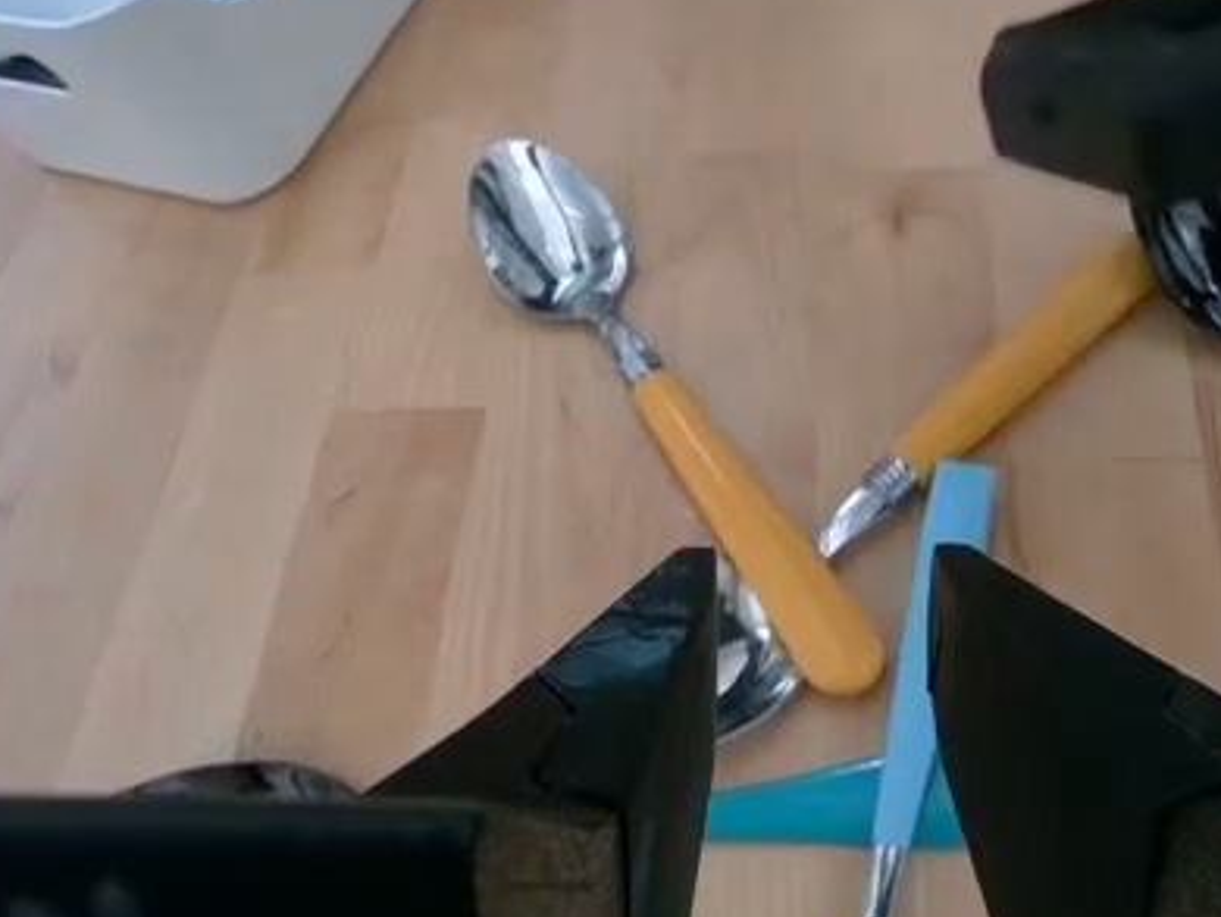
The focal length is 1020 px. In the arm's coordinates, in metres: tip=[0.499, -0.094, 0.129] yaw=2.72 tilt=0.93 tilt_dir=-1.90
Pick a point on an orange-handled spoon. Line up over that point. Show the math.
Orange-handled spoon: pixel (646, 405)
Where the gripper would land: (845, 837)
Offset right in the image: about -0.043 m
Offset up in the image: about 0.105 m
Image right, in the arm's axes = (cos(yaw), sin(yaw)) = (cos(2.72), sin(2.72)) = (-0.912, 0.409)
Image up, in the arm's axes = (-sin(yaw), cos(yaw)) = (-0.409, -0.912)
Move = offset right * image right + offset up * image up = -0.043 * (-0.912, 0.409) + 0.105 * (-0.409, -0.912) = (-0.004, -0.113) m
Goal = tip + move = (0.499, -0.094) + (-0.004, -0.113) = (0.495, -0.207) m
Length of the move = sqrt((-0.004)^2 + (-0.113)^2) = 0.113 m
Lined up before moving (within 0.02 m)? 0.113 >= 0.02, so no
